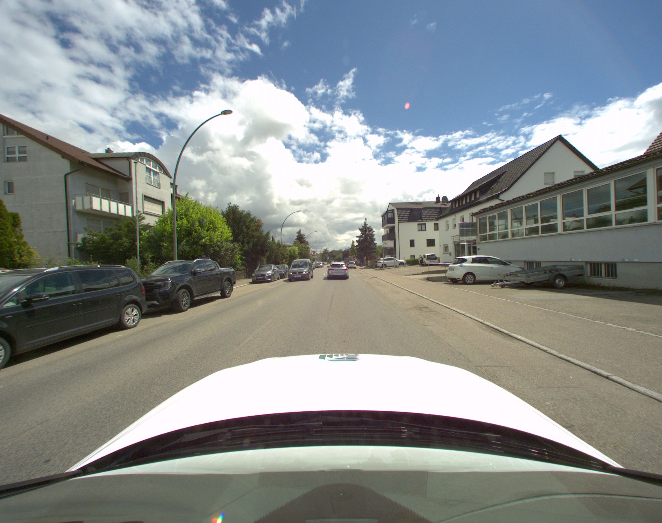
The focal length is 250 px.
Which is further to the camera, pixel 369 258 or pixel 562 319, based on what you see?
pixel 369 258

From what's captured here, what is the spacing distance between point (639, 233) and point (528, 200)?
535cm

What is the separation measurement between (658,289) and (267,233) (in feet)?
85.4

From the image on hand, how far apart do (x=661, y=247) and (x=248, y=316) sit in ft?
44.7

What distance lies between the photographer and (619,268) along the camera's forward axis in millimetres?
9557

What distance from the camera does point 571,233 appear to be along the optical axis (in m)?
11.4

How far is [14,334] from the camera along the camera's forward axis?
408 centimetres

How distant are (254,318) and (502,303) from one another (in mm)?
7288

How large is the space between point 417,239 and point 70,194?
4288 centimetres

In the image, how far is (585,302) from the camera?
22.9ft

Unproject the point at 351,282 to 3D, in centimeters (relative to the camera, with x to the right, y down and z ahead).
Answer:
(113, 159, 1787)

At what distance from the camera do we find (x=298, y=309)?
26.0 ft

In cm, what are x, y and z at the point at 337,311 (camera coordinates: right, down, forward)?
(7, 155, 761)

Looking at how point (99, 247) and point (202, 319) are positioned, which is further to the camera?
point (99, 247)

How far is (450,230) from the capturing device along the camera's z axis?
34.5 m

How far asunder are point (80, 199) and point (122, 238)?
13.8 ft

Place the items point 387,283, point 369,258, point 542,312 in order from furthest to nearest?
1. point 369,258
2. point 387,283
3. point 542,312

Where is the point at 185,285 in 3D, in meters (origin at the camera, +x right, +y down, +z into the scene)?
(-5.31, 0.90, 8.79)

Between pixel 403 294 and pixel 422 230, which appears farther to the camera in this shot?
pixel 422 230

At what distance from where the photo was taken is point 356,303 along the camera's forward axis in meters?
8.92

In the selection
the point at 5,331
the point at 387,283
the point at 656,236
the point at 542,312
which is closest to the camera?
the point at 5,331

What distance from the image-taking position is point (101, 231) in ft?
67.4

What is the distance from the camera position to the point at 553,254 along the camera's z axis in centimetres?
1243
